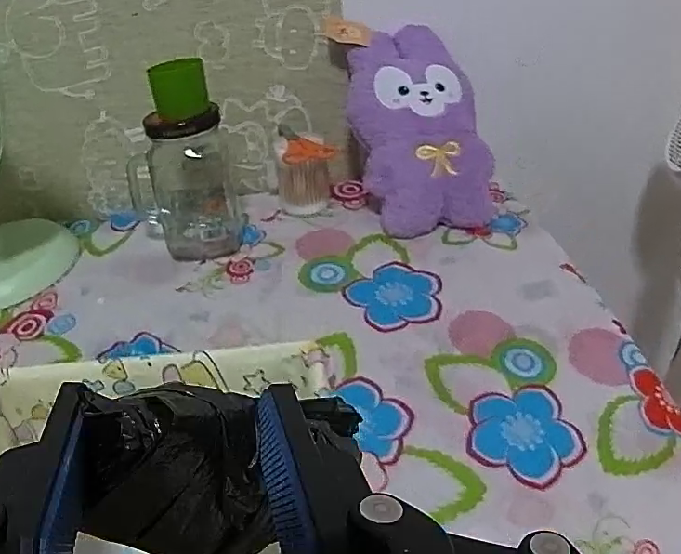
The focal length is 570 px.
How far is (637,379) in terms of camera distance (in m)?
0.375

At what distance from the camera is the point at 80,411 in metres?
0.098

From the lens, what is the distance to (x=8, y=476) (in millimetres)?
76

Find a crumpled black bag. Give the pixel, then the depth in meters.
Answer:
(181, 480), 0.101 meters

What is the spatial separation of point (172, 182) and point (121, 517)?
42.6 centimetres

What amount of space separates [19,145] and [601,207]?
781 millimetres

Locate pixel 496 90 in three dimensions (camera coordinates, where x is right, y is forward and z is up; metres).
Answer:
(0.199, 0.653, 0.217)

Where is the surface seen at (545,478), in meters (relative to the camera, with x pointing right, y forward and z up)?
(0.130, 0.317, -0.118)

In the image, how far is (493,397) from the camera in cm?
37.5

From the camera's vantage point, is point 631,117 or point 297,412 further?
point 631,117

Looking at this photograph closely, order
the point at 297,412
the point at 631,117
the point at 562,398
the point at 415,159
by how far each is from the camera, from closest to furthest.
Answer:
the point at 297,412 → the point at 562,398 → the point at 415,159 → the point at 631,117

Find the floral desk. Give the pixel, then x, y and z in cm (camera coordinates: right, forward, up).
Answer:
(506, 354), at (12.5, 40.9, -5.6)

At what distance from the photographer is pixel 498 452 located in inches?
13.22

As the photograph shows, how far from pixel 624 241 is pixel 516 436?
59.0 cm

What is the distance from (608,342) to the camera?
1.348 ft

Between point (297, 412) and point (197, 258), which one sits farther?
point (197, 258)

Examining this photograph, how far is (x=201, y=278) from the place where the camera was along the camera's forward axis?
0.512 meters

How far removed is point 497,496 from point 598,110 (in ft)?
1.872

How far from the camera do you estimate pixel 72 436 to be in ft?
0.295
